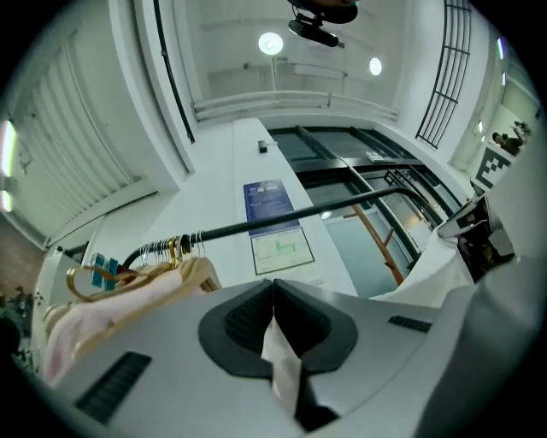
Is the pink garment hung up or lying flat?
It is hung up on a hanger.
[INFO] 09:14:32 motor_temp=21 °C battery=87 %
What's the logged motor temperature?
The logged motor temperature is 21 °C.
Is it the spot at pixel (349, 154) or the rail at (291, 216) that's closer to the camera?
I'd say the rail at (291, 216).
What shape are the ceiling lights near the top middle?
Round.
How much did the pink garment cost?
Can't tell from the photo.
